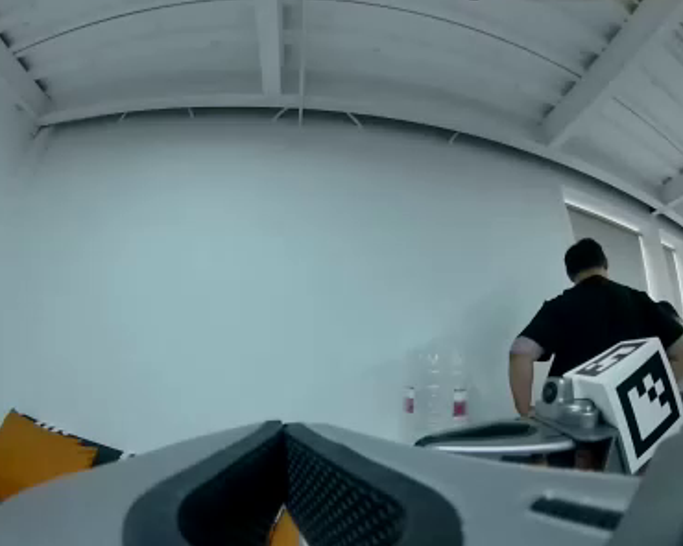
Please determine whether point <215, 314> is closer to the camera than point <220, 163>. yes
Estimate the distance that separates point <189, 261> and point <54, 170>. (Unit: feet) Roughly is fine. around 5 feet
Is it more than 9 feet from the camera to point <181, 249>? no
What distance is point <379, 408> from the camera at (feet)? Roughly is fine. around 4 feet
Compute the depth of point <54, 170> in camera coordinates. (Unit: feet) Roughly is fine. around 5 feet
